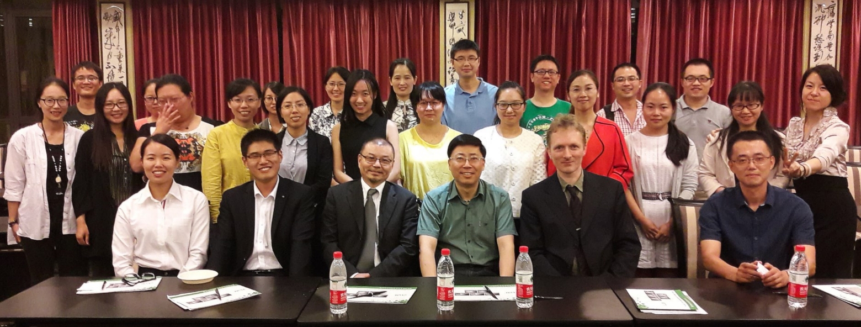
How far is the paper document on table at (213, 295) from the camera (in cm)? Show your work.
Endpoints: (175, 304), (255, 290)
Actual size ≈ 26.1 cm
Size in pixels = √((255 - 175)² + (304 - 290)²) = 81 px
Focal length ≈ 580 px
Distance from the camera = focal length × actual size / size in pixels = 580 × 26.1 / 81 = 186.9 cm
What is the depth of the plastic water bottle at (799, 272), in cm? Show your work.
Endpoints: (798, 244), (797, 308)
Actual size ≈ 19.2 cm
Size in pixels = √((798 - 797)² + (308 - 244)²) = 64 px
Distance from the camera = focal length × actual size / size in pixels = 580 × 19.2 / 64 = 174.0 cm
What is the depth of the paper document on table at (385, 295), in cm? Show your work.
Endpoints: (346, 294), (412, 295)
Actual size ≈ 21.4 cm
Size in pixels = √((412 - 346)² + (295 - 294)²) = 66 px
Distance from the camera = focal length × actual size / size in pixels = 580 × 21.4 / 66 = 188.1 cm
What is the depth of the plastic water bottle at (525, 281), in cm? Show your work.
Endpoints: (523, 245), (525, 308)
Actual size ≈ 18.8 cm
Size in pixels = √((525 - 523)² + (308 - 245)²) = 63 px
Distance from the camera = focal length × actual size / size in pixels = 580 × 18.8 / 63 = 173.1 cm
